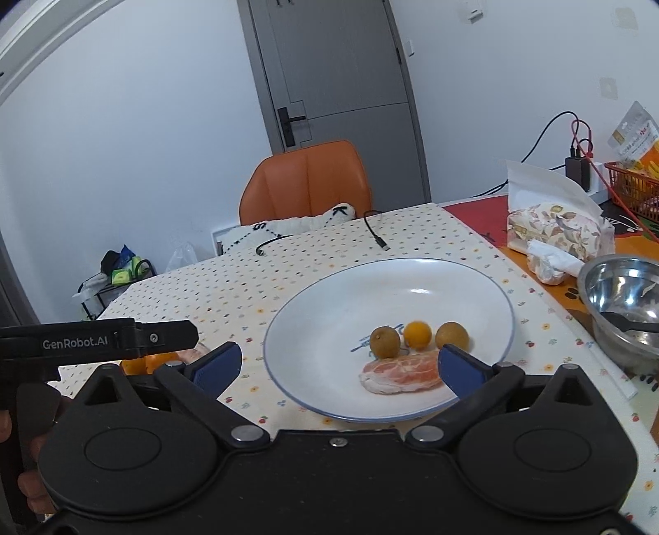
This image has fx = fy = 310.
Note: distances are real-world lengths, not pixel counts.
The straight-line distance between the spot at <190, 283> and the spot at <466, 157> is 1.277 meters.
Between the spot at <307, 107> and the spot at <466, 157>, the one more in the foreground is the spot at <466, 157>.
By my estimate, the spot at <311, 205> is 1.033 meters from the camera.
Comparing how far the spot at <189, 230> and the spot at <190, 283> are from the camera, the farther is the spot at <189, 230>.
